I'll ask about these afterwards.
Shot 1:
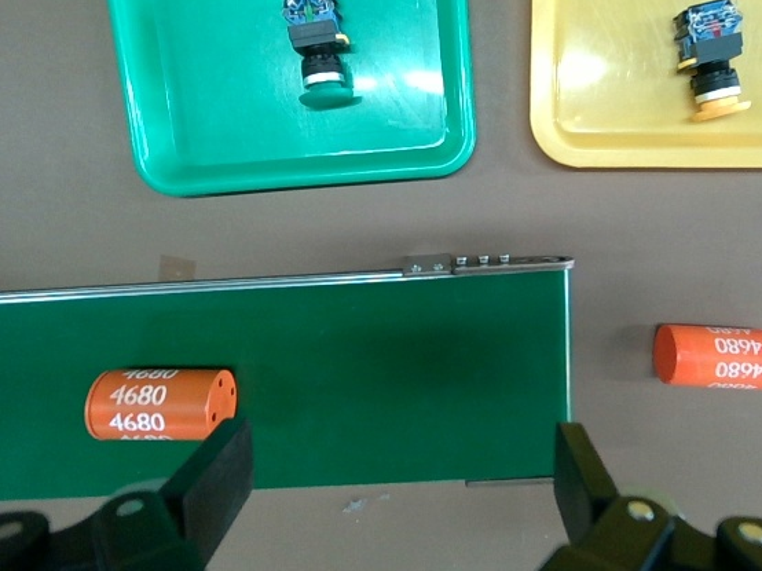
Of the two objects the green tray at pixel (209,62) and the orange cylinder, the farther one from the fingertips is the green tray.
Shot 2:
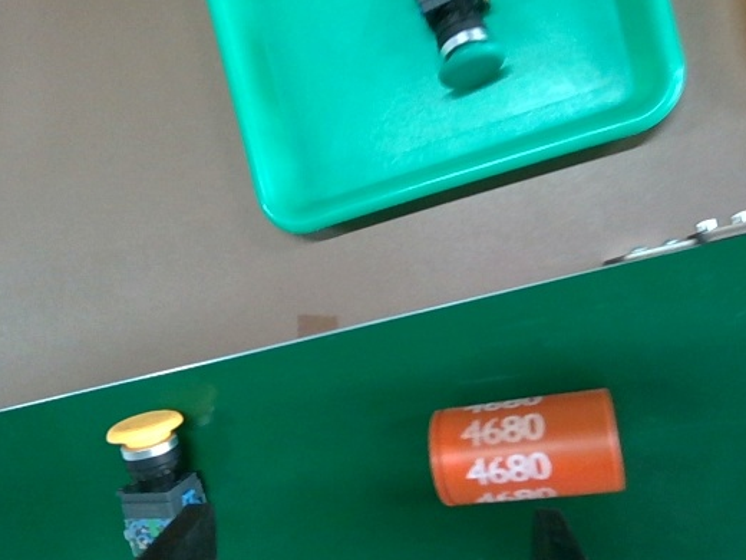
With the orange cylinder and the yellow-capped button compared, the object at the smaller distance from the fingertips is the orange cylinder.
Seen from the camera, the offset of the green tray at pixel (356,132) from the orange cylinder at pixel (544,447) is 90 mm to the left, 171 mm up and 128 mm forward.
